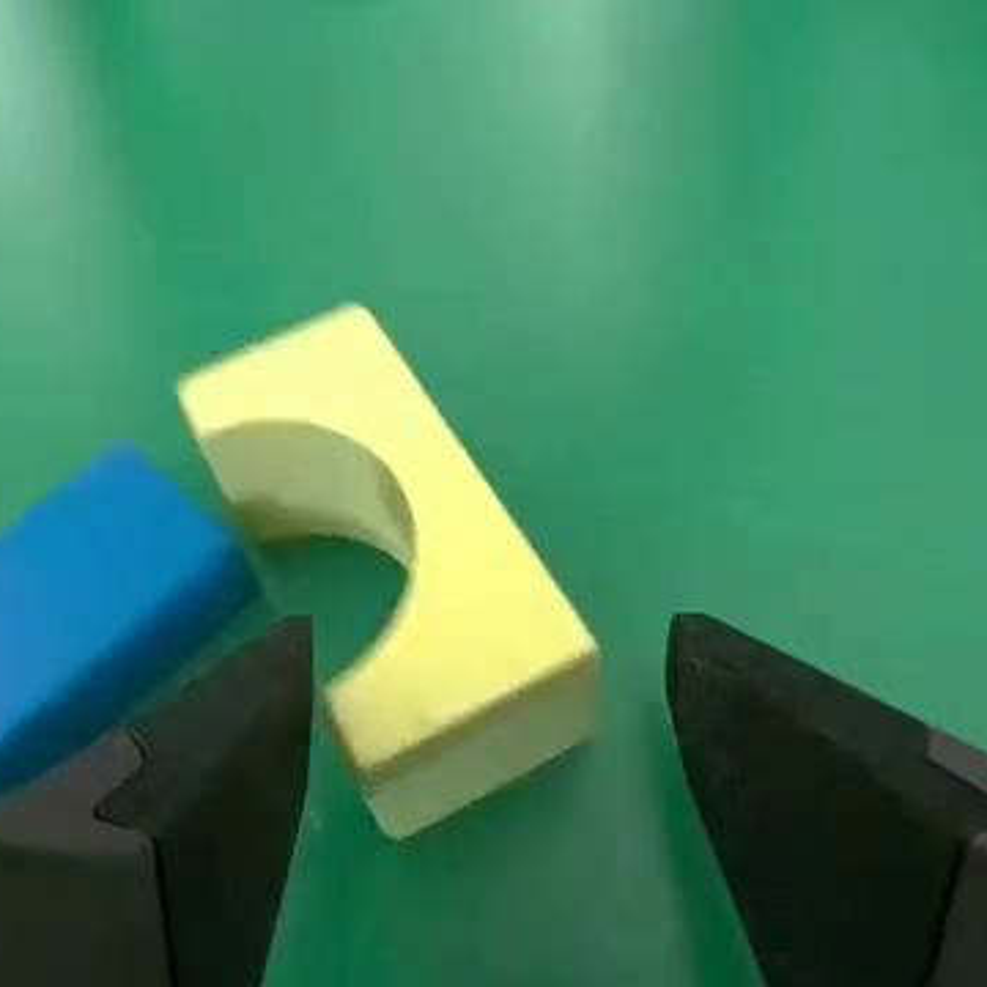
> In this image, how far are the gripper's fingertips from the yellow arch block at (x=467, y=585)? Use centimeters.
1 cm
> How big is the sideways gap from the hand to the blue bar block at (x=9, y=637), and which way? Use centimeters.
6 cm left
